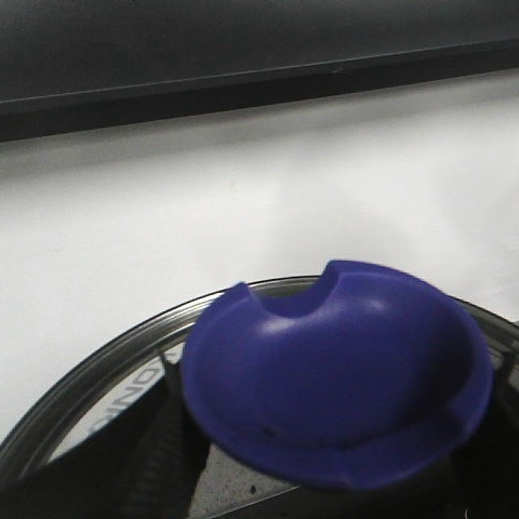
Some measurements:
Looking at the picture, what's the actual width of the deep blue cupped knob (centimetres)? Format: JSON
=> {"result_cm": 5.4}
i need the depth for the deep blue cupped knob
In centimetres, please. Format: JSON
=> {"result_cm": 10.3}
